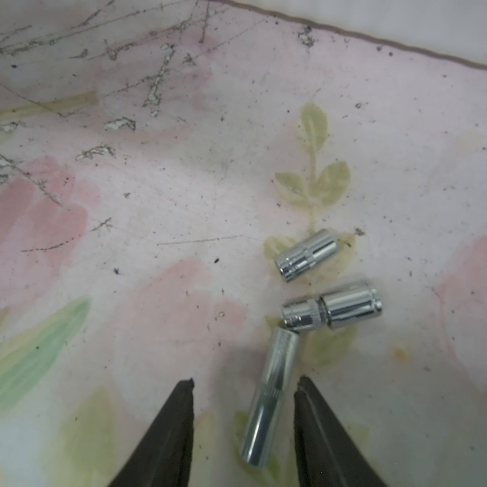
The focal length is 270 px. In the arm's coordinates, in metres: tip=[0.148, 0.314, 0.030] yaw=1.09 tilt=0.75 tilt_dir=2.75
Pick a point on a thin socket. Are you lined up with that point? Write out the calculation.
Thin socket: pixel (283, 349)
Going straight down, the gripper lands at: (246, 383)
Gap right in the picture ≈ 0.015 m
Gap up in the picture ≈ 0.014 m
Picture right, in the arm's axes = (cos(yaw), sin(yaw)) = (cos(1.09), sin(1.09)) = (0.462, 0.887)
Picture up, in the arm's axes = (-sin(yaw), cos(yaw)) = (-0.887, 0.462)
Move = gap right · picture right + gap up · picture up = 0.015 · (0.462, 0.887) + 0.014 · (-0.887, 0.462) = (-0.005, 0.020) m
New position = tip + move = (0.148, 0.314) + (-0.005, 0.020) = (0.143, 0.334) m
Length of the move = √((-0.005)² + 0.020²) = 0.021 m
Lined up (within 0.02 m)? 0.021 ≥ 0.02, so no
